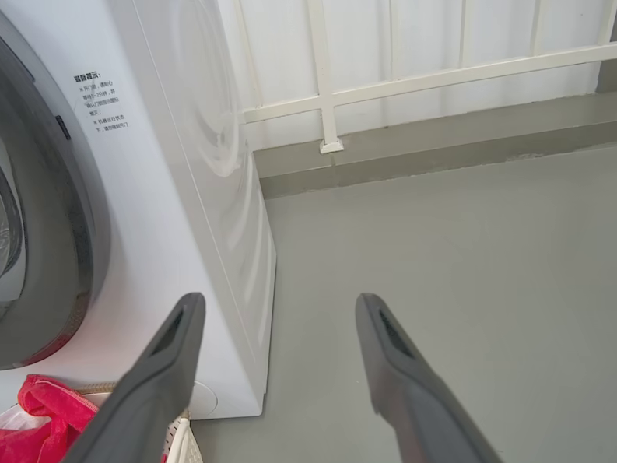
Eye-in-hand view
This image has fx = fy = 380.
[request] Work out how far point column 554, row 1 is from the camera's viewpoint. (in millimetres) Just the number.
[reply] 1114
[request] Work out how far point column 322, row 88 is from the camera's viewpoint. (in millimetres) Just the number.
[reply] 1139
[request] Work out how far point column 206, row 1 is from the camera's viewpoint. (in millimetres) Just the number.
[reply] 559
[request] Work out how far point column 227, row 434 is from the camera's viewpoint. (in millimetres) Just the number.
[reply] 549
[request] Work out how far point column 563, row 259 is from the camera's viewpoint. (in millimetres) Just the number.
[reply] 753
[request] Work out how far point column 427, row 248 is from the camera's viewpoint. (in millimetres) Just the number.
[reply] 854
